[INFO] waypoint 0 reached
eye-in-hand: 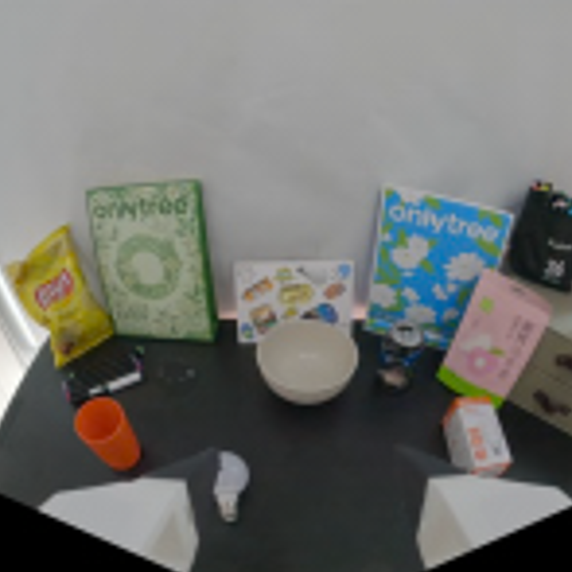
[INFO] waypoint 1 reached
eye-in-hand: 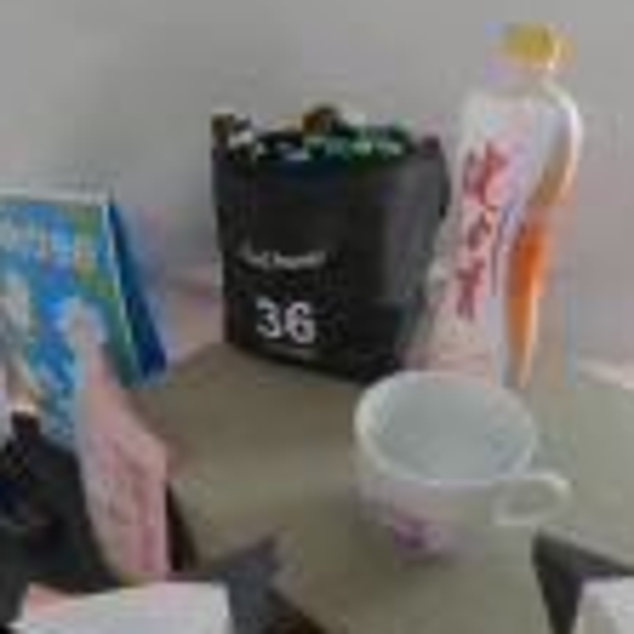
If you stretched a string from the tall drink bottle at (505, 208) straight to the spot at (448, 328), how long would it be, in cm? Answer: About 8.3 cm apart.
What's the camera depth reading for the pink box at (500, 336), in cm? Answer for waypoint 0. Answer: I'd say 43.9 cm.
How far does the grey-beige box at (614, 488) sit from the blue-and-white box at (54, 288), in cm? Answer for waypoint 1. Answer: Roughly 41.6 cm in a straight line.
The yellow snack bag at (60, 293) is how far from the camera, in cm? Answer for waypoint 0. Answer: Approximately 51.8 cm.
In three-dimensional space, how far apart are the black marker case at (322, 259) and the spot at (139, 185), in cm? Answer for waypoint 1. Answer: Just about 20.4 cm.
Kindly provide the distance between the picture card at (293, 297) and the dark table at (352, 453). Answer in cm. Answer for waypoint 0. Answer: Estimated: 28.5 cm.
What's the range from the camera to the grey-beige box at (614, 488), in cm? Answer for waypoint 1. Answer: The camera is 24.3 cm from the grey-beige box at (614, 488).
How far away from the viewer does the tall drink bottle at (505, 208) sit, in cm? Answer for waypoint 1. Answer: 24.0 cm, roughly.
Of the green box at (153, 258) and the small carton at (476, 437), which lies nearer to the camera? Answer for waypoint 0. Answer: That's the small carton.
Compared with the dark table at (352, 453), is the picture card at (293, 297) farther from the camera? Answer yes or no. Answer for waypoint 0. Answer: yes
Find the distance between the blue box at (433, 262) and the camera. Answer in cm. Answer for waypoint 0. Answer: I'd say 50.9 cm.
